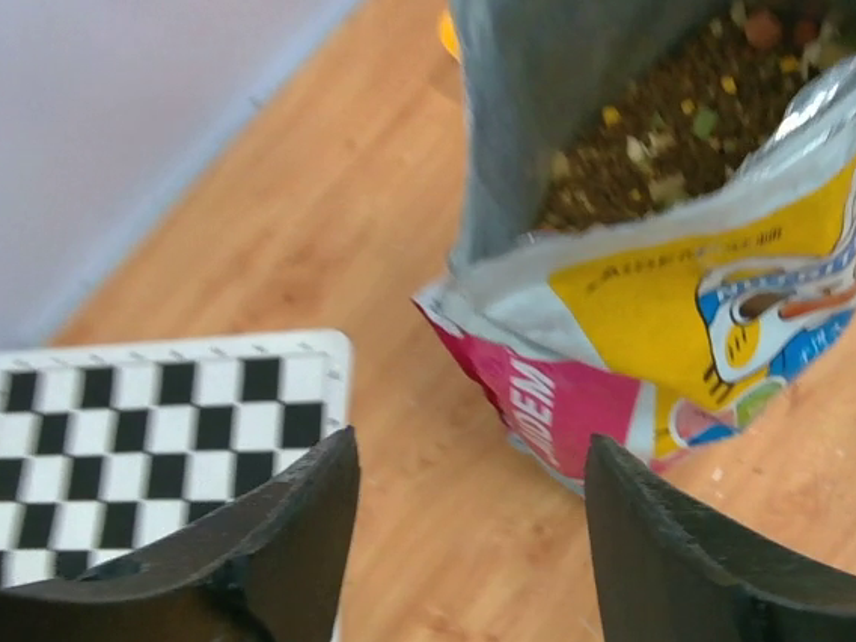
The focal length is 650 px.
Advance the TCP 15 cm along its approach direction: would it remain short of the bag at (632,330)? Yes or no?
no
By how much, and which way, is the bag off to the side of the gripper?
right by 5.1 cm
